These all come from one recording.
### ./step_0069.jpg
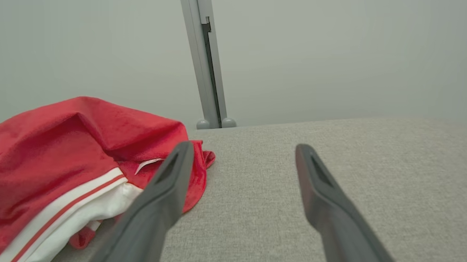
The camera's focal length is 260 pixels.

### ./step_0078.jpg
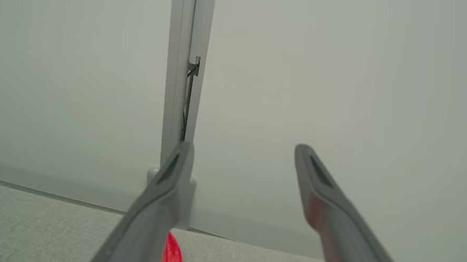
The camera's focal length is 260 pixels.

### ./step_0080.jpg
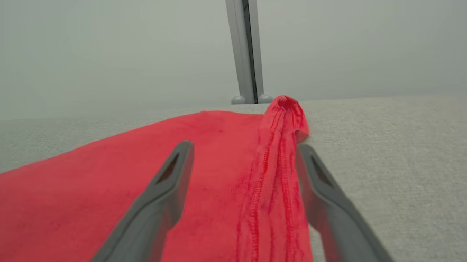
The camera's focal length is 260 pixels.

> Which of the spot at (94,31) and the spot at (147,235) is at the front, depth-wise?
the spot at (147,235)
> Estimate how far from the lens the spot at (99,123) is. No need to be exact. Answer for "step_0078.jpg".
53 cm
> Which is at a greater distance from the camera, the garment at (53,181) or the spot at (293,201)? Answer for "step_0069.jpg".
the spot at (293,201)
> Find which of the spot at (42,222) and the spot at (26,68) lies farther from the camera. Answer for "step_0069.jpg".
the spot at (26,68)
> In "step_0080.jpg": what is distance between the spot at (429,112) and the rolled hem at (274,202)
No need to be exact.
23 cm
